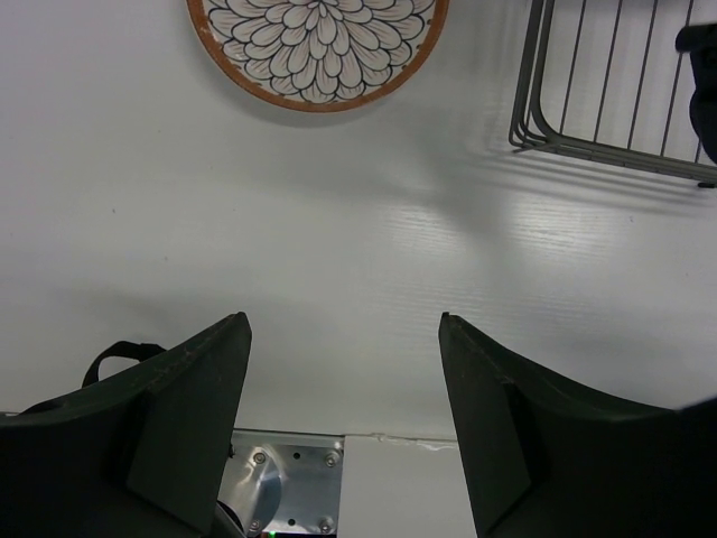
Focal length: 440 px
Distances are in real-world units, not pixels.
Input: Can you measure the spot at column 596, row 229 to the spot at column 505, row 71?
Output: 6.3in
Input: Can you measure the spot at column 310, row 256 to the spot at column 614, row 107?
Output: 11.7in
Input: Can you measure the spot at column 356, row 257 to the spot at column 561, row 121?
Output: 8.5in
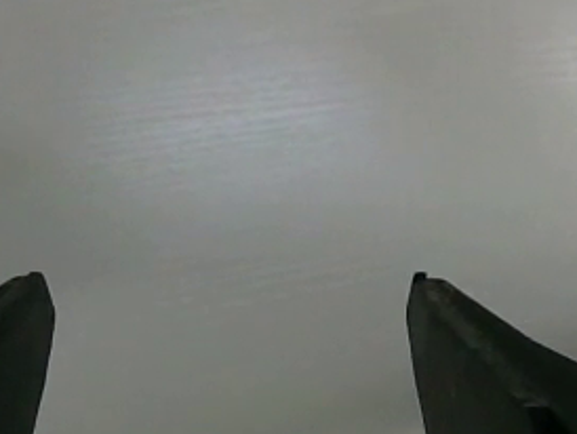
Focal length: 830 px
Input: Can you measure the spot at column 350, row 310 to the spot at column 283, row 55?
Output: 4.1in
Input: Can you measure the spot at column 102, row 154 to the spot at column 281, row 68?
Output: 2.4in
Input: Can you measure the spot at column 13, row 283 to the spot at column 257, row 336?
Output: 6.9in
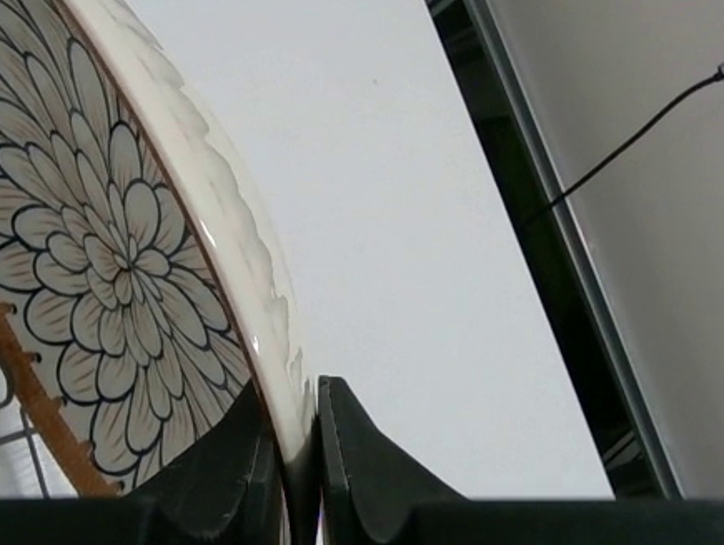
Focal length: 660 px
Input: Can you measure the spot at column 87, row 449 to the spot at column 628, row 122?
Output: 26.4in
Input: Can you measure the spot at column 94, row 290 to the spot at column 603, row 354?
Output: 27.6in
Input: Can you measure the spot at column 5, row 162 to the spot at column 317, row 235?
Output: 10.9in
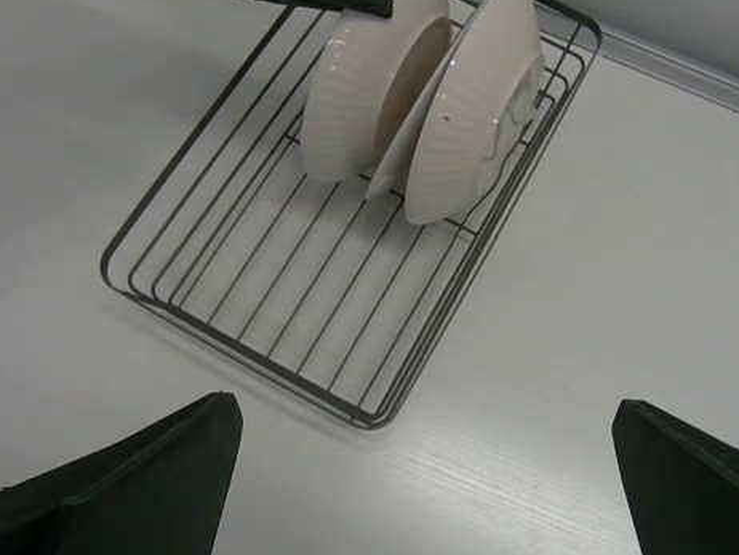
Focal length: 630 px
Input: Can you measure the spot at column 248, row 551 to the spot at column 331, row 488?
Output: 3.3in
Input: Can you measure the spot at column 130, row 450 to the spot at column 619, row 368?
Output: 20.5in
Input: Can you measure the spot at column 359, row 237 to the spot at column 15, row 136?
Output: 13.6in
